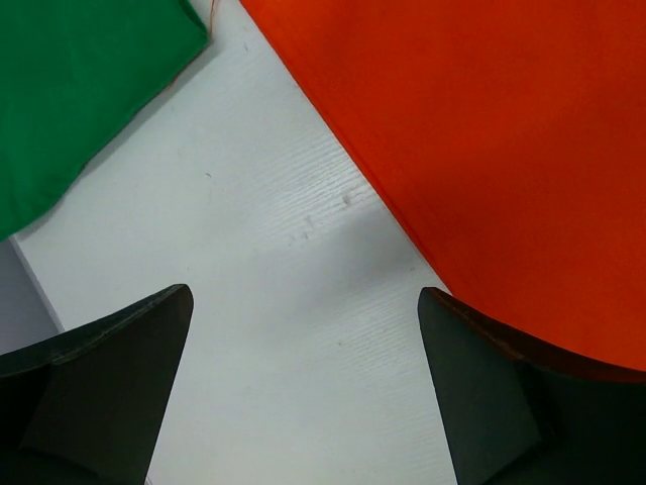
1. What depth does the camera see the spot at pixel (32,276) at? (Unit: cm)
35 centimeters
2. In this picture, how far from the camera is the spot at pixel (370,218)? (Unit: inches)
10 inches
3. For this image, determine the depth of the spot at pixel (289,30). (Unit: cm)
25 centimeters
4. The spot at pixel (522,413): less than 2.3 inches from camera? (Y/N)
N
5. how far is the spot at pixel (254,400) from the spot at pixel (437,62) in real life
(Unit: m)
0.27 meters
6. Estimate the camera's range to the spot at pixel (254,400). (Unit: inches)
12 inches
